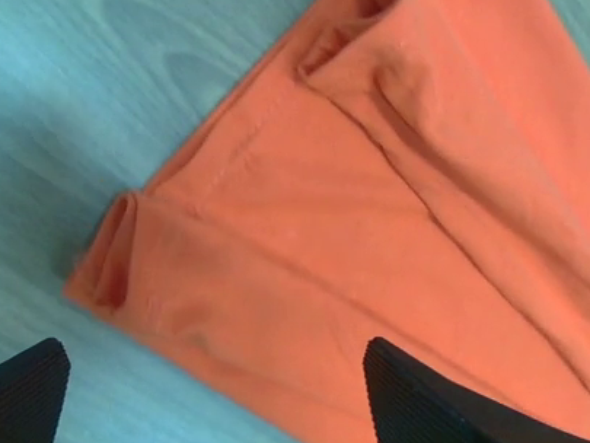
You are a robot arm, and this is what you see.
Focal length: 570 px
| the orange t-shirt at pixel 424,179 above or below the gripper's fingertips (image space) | above |
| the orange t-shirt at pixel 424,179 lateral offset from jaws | right: 8.2 centimeters |
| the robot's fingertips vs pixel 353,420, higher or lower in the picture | higher |
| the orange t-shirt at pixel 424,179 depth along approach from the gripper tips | 9.4 centimeters |
